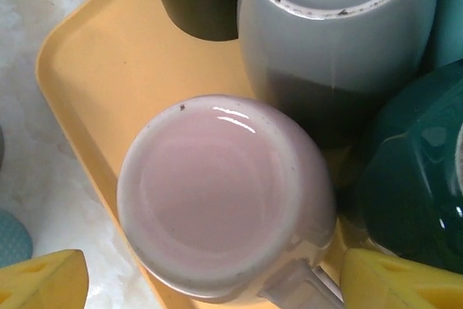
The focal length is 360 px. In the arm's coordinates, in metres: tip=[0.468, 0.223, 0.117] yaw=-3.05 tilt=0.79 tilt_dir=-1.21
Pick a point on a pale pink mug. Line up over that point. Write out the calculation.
Pale pink mug: at (217, 193)
Spot straight below the gripper: (215, 267)
Gap right in the picture ≈ 0.003 m
Gap up in the picture ≈ 0.019 m
Picture right, in the arm's axes = (cos(yaw), sin(yaw)) = (cos(-3.05), sin(-3.05)) = (-0.996, -0.091)
Picture up, in the arm's axes = (-sin(yaw), cos(yaw)) = (0.091, -0.996)
Move = gap right · picture right + gap up · picture up = 0.003 · (-0.996, -0.091) + 0.019 · (0.091, -0.996) = (-0.001, -0.019) m
Goal = tip + move = (0.468, 0.223) + (-0.001, -0.019) = (0.467, 0.204) m
Length of the move = √((-0.001)² + (-0.019)²) = 0.019 m
Lined up to begin with (within 0.02 m)? 0.019 < 0.02, so yes
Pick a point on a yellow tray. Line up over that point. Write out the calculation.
Yellow tray: at (97, 75)
Spot straight below the gripper: (215, 267)
Gap right in the picture ≈ -0.108 m
Gap up in the picture ≈ 0.117 m
Picture right, in the arm's axes = (cos(yaw), sin(yaw)) = (cos(-3.05), sin(-3.05)) = (-0.996, -0.091)
Picture up, in the arm's axes = (-sin(yaw), cos(yaw)) = (0.091, -0.996)
Move = gap right · picture right + gap up · picture up = -0.108 · (-0.996, -0.091) + 0.117 · (0.091, -0.996) = (0.118, -0.107) m
Goal = tip + move = (0.468, 0.223) + (0.118, -0.107) = (0.586, 0.116) m
Length of the move = √(0.118² + (-0.107)²) = 0.159 m
Lined up to begin with (within 0.02 m)? 0.159 ≥ 0.02, so no
